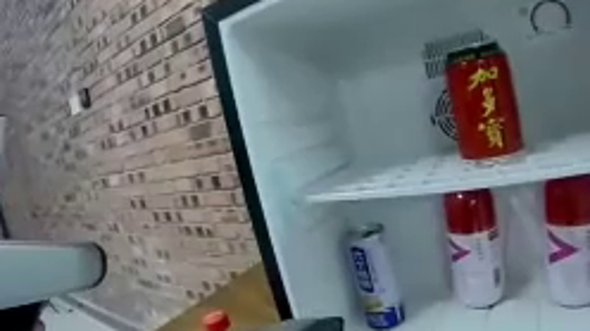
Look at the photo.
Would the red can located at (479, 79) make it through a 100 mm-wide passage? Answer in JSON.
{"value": true}

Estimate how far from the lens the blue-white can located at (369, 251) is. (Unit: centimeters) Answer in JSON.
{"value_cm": 42.5}

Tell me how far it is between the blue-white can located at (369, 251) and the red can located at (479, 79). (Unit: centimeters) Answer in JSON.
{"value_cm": 23.6}

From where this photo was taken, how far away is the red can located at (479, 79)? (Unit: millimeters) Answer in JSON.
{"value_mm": 323}

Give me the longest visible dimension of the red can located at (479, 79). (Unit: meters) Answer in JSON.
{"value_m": 0.104}

